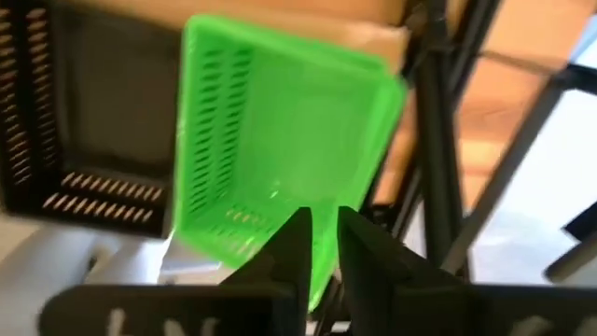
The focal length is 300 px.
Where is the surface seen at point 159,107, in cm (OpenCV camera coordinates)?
(-11.7, -5.0, 25.0)

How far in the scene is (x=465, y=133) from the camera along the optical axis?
1.034 ft

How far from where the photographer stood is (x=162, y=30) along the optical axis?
22.5cm

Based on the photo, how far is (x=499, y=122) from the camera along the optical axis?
315 millimetres

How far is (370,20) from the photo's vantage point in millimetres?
259

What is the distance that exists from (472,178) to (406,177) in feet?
0.26

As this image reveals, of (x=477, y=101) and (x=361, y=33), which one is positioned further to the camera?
(x=477, y=101)

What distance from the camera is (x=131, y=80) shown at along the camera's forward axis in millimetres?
239

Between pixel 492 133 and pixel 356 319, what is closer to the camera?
pixel 356 319

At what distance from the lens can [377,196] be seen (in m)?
0.36

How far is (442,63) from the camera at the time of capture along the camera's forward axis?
224mm

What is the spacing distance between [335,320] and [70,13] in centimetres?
47.0

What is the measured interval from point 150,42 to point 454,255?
25.5cm

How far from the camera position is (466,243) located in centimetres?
15.9

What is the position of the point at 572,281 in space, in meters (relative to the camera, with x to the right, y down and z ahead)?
(0.323, 0.134, 0.349)

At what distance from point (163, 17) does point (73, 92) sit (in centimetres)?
9.8

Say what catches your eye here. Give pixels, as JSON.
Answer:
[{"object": "green basket", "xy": [279, 140]}]

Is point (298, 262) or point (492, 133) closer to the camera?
point (298, 262)
